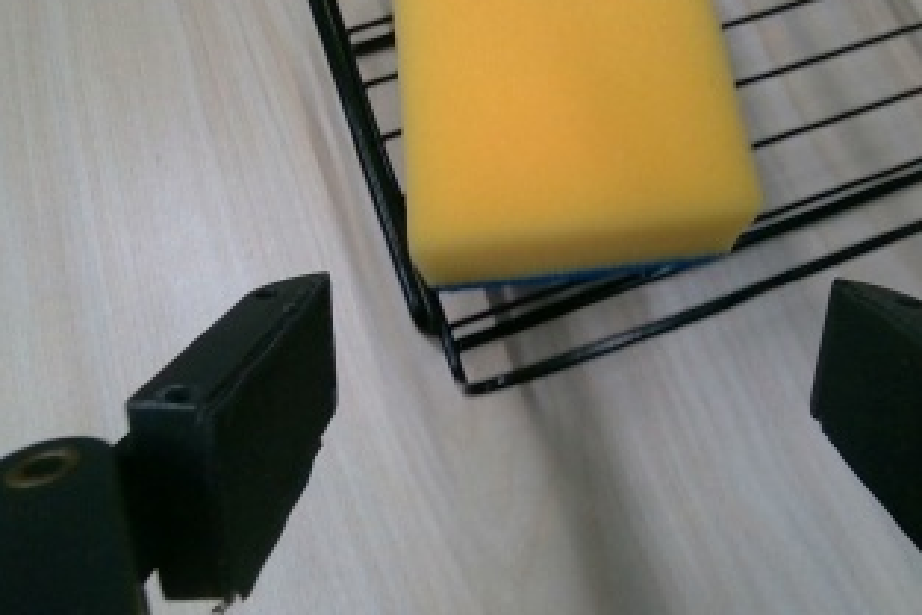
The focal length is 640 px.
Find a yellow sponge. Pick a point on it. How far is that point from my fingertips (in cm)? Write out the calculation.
Where the fingertips would meet: pixel (562, 298), depth ≈ 11.2 cm
Yellow sponge: pixel (578, 169), depth ≈ 12.5 cm
Ahead = object depth - fingertip depth = 12.5 - 11.2 = 1.3 cm
Right of the fingertips ≈ 0.4 cm
Down from the fingertips ≈ -2.4 cm
Total distance = √(ahead² + right² + down²) = √(1.3² + 0.4² + (-2.4)²) = 2.8 cm
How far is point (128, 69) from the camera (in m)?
0.214
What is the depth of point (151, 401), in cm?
6.1
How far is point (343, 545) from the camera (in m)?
0.171
